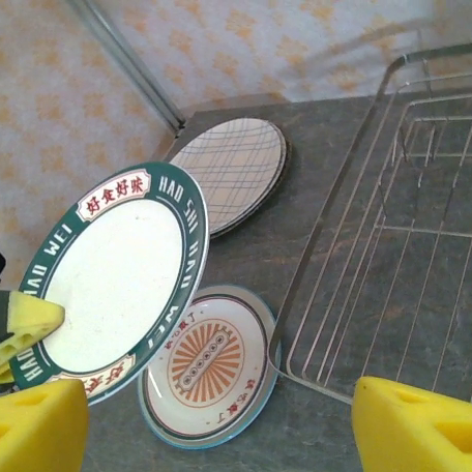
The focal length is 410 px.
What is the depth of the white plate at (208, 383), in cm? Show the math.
Actual span ≈ 19.6 cm
Edge pixels: (166, 442), (263, 302)
Apparent span = √((263 − 166)² + (442 − 302)²) = 170 px
Depth = focal length × actual span / apparent span = 410 × 19.6 / 170 = 47.3 cm
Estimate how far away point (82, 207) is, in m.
0.335
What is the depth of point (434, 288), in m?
0.419
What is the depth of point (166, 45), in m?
0.761
